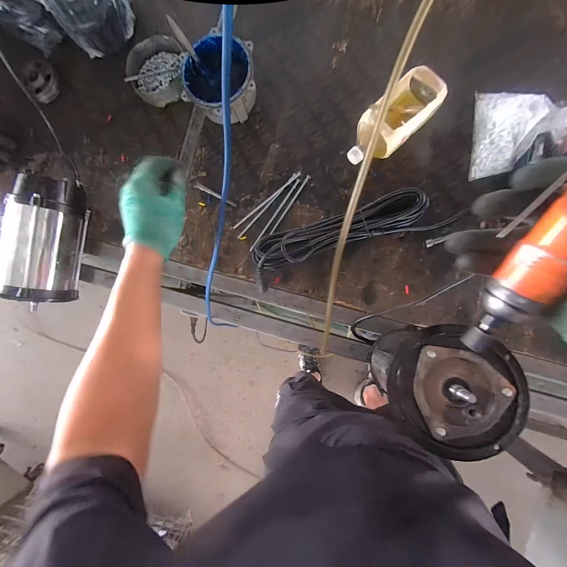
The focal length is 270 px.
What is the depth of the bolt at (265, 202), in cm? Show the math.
Opposite edges: (234, 229), (300, 172)
Real span ≈ 19.3 cm
Apparent span = √((300 - 234)² + (229 - 172)²) = 87 px
Depth = focal length · real span / apparent span = 270 · 19.3 / 87 = 59.9 cm
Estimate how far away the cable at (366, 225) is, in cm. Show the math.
Opposite edges: (259, 284), (464, 210)
Real span ≈ 44.6 cm
Apparent span = √((464 - 259)² + (284 - 210)²) = 218 px
Depth = focal length · real span / apparent span = 270 · 44.6 / 218 = 55.2 cm
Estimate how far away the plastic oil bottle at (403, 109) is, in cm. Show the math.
Opposite edges: (348, 161), (438, 75)
Real span ≈ 25.5 cm
Apparent span = √((438 - 348)² + (161 - 75)²) = 124 px
Depth = focal length · real span / apparent span = 270 · 25.5 / 124 = 55.5 cm
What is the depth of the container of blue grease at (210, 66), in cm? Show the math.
Opposite edges: (219, 33), (219, 124)
Real span ≈ 19.8 cm
Apparent span = 124 - 33 = 91 px
Depth = focal length · real span / apparent span = 270 · 19.8 / 91 = 58.7 cm
